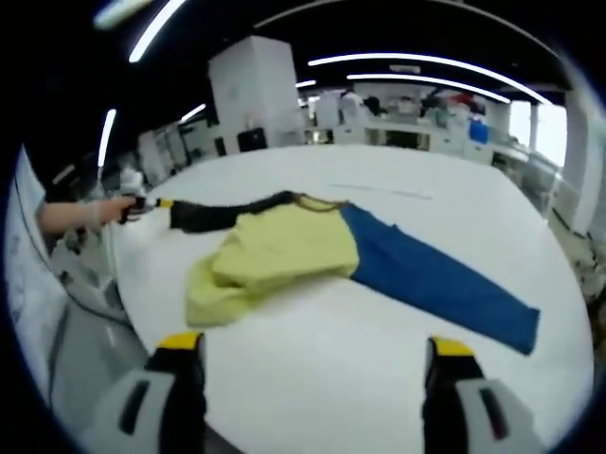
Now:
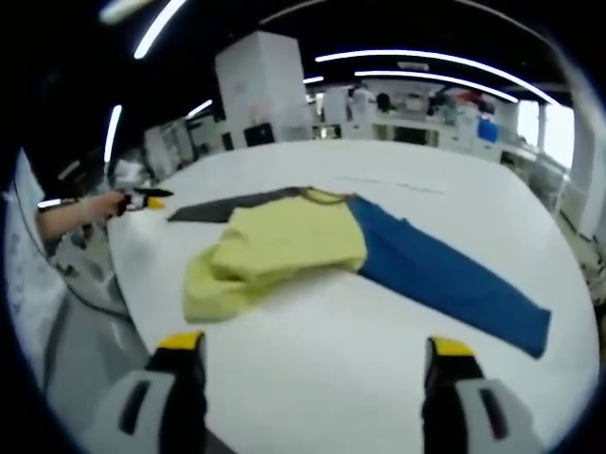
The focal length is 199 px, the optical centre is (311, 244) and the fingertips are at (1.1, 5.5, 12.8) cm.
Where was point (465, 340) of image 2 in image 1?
[463, 340]
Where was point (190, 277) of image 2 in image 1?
[192, 284]
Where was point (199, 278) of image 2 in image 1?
[200, 285]
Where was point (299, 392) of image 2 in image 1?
[298, 391]
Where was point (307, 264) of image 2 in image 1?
[303, 271]
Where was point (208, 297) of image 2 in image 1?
[210, 303]
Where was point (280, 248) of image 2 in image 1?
[277, 255]
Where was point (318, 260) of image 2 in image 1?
[313, 267]
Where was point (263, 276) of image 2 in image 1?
[262, 283]
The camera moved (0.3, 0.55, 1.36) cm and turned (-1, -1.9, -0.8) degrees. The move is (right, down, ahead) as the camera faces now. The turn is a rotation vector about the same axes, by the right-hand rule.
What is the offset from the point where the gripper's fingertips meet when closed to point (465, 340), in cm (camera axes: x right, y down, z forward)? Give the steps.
In image 1: (463, 340)
Lens distortion: too large to triangulate
Depth by eye ≈ 15.2 cm
Right of the camera ≈ 17.0 cm
Down from the camera ≈ 10.6 cm
From the fingertips = (right, down, depth) - fingertips = (17.0, 10.6, 15.2) - (1.1, 5.5, 12.8) = (15.9, 5.1, 2.4) cm
Between the fingers? no
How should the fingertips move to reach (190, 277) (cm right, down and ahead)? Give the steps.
In image 1: (192, 284)
Lens distortion: too large to triangulate
Depth by eye ≈ 25.1 cm
Right of the camera ≈ -17.8 cm
Down from the camera ≈ 4.9 cm
From the fingertips = (right, down, depth) - fingertips = (-17.8, 4.9, 25.1) - (1.1, 5.5, 12.8) = (-18.9, -0.6, 12.3) cm
Between the fingers? no
